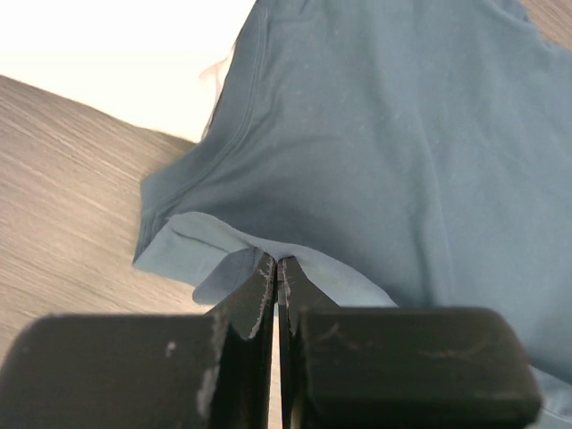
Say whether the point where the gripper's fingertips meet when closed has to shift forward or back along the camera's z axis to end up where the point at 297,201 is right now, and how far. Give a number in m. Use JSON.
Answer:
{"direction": "forward", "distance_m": 0.173}

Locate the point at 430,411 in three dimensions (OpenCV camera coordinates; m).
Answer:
(0.012, 0.016, 0.029)

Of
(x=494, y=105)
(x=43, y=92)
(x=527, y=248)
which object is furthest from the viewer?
(x=527, y=248)

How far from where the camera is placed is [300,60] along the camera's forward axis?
308mm

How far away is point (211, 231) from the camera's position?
0.31 metres

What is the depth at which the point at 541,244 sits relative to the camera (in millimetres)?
365

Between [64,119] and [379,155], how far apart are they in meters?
0.28

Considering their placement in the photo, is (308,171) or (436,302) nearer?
(308,171)

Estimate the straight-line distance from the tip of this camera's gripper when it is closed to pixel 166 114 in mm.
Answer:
187

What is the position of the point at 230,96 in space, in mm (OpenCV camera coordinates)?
(-49, -104, 304)

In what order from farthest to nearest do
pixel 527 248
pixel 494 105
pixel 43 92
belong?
pixel 527 248 > pixel 494 105 > pixel 43 92

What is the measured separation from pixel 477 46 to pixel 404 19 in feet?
0.25

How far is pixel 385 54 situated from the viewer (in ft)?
1.04

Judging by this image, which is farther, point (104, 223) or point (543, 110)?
point (543, 110)

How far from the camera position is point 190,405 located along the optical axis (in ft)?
0.10

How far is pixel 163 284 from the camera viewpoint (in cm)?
31.7

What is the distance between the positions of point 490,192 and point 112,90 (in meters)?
0.36

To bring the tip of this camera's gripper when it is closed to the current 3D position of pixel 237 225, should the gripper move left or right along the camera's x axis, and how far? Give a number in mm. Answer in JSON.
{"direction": "left", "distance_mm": 41}

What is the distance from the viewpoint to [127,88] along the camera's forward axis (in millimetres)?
269

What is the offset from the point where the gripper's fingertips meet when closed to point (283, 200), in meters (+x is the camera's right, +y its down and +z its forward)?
(0.000, -0.033, 0.171)

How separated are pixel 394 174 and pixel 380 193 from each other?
0.02 meters

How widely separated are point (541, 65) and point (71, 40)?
418 mm

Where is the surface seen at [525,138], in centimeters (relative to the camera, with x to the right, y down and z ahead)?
(23.8, -7.7, 34.7)

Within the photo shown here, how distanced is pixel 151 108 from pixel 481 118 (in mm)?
303

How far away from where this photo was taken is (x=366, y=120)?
32.3 centimetres

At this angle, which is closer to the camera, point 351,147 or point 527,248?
point 351,147

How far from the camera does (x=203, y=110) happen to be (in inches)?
11.00
